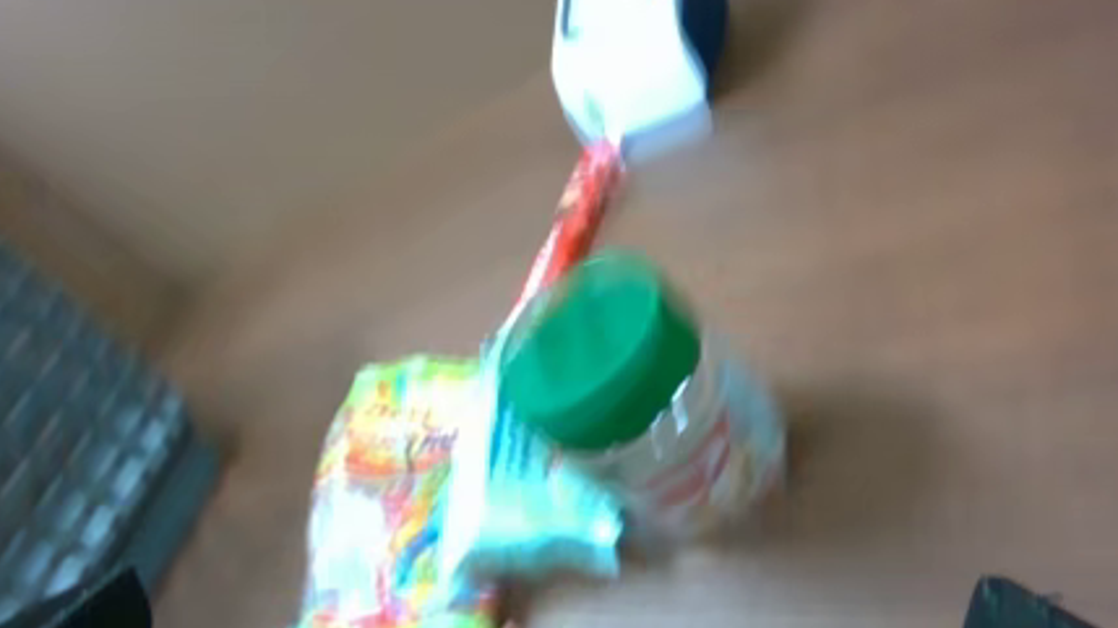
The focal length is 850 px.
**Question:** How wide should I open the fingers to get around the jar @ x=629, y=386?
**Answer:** 0.056 m

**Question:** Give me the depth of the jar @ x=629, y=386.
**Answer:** 0.240 m

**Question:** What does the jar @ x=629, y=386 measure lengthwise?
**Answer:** 0.098 m

